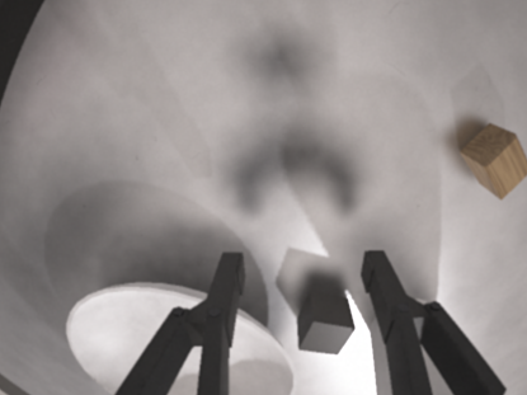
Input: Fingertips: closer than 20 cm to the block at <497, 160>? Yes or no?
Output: yes
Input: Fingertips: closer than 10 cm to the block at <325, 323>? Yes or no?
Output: yes
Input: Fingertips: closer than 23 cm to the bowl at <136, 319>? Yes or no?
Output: yes
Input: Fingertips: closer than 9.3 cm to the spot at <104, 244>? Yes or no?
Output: no
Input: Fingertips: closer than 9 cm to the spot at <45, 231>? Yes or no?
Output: no
